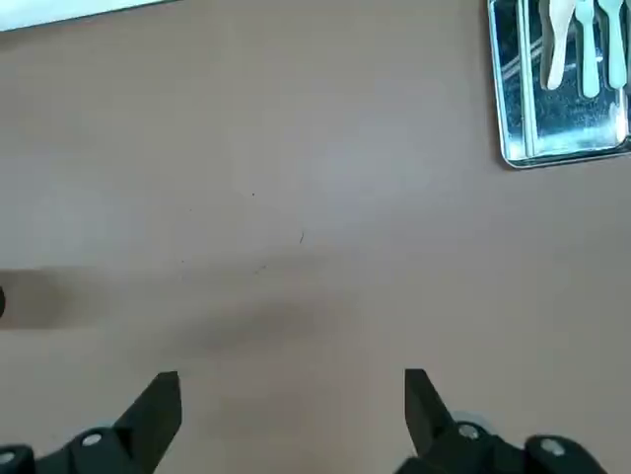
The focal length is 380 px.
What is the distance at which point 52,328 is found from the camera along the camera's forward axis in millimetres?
601

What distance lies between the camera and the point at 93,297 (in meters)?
0.596

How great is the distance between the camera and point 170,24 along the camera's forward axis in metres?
0.565

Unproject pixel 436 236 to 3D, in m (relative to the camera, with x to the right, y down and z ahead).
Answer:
(0.180, -0.003, 0.574)

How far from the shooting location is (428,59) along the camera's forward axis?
55.7 cm

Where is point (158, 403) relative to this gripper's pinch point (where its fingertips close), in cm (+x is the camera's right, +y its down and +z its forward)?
(-4.1, -0.3, -3.7)

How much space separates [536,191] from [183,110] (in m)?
0.542

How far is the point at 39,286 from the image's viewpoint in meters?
0.598

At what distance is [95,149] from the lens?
581 millimetres

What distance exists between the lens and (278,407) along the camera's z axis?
1.963ft

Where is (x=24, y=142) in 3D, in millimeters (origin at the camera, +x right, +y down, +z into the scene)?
(-451, -148, 584)

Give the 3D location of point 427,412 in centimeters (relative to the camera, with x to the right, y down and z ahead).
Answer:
(3.1, 4.9, 10.8)

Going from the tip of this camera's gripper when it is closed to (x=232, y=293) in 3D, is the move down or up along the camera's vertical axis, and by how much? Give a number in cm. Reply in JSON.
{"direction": "down", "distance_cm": 3.0}

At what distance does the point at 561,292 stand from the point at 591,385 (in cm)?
15.3

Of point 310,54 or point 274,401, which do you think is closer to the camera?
point 310,54

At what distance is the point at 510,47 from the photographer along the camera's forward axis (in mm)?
549

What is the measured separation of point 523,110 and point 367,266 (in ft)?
1.059

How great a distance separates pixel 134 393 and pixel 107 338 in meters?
0.098

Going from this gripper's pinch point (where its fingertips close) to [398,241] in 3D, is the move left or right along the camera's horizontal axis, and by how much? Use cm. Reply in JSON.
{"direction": "right", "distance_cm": 13.2}

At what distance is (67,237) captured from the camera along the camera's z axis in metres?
0.591

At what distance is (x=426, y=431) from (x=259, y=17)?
0.603 meters

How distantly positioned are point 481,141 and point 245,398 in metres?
0.534

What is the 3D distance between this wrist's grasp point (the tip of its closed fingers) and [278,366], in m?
0.464
